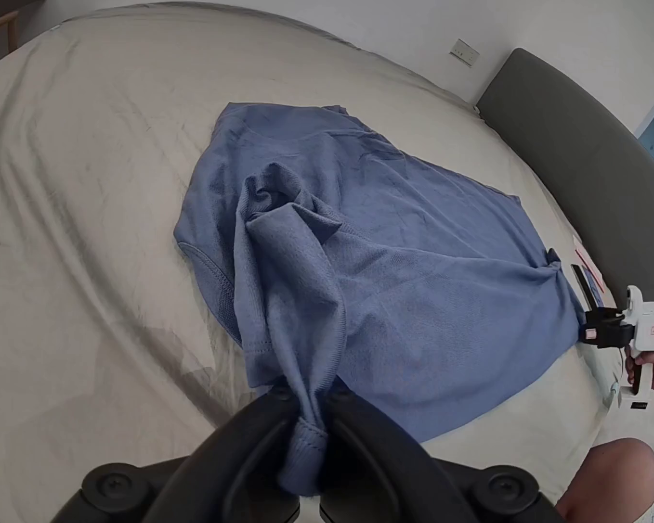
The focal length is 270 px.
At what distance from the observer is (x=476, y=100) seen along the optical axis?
4.251 ft

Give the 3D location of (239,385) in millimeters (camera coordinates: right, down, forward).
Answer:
(-51, 73, 145)

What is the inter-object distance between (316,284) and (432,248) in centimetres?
19.7

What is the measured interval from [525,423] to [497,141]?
44.14 inches

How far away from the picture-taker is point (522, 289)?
298 millimetres

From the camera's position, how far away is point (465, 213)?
0.371 meters

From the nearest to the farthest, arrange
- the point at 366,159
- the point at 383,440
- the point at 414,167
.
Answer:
the point at 383,440 → the point at 366,159 → the point at 414,167

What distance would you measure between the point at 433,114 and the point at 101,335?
0.851m

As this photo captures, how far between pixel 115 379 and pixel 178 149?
0.214 meters

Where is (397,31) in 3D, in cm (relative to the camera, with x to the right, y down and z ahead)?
(34.3, -105.6, 94.0)

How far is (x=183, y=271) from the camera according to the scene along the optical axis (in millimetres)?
167

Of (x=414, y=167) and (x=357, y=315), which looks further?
(x=414, y=167)

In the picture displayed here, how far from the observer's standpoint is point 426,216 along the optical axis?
0.304 meters

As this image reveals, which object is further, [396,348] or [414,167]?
[414,167]

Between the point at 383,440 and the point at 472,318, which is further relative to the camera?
the point at 472,318

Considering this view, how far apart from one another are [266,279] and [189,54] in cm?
51.6

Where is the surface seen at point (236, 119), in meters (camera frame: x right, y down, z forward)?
(-0.095, -0.153, 0.256)

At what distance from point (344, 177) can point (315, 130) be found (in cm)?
7.2

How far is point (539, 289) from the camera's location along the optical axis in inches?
12.63

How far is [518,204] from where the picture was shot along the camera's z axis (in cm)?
52.9

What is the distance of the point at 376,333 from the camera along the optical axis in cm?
18.2

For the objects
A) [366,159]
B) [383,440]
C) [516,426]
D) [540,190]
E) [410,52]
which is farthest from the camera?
[410,52]

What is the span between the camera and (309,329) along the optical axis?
115 mm
